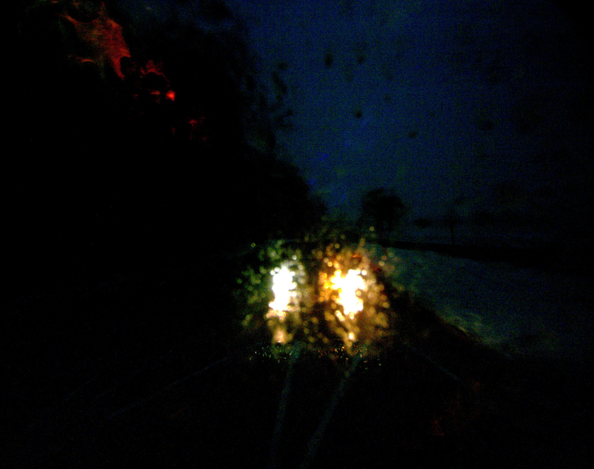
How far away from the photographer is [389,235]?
34.6 meters

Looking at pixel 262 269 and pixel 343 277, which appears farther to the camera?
pixel 262 269

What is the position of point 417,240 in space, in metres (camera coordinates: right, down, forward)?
(14.96, 0.44, 26.20)

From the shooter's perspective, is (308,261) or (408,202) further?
(408,202)

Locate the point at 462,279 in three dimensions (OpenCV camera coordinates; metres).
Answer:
(4.47, 1.14, 5.66)

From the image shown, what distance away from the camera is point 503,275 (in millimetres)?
5796

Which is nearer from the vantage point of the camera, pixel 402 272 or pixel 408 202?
pixel 402 272

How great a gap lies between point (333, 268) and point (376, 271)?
171 inches

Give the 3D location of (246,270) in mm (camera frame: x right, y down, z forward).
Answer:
(-2339, 1528, 9538)

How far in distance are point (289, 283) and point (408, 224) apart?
86.6 ft

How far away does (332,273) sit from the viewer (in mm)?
4017

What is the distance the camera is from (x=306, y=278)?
12.6ft

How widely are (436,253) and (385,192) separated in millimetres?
38585

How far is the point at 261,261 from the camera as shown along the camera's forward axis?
1177 centimetres

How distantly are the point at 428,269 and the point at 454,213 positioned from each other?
9.95 feet

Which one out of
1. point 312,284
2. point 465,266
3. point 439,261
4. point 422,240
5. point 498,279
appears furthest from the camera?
point 422,240

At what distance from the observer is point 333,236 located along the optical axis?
41764 millimetres

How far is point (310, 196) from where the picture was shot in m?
57.2

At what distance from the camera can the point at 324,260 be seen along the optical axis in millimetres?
5574

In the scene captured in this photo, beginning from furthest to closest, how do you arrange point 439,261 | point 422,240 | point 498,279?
point 422,240 → point 439,261 → point 498,279

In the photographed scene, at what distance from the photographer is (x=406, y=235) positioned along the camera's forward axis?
98.1 feet

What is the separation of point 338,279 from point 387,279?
10.8ft

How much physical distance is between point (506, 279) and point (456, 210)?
3.84 meters
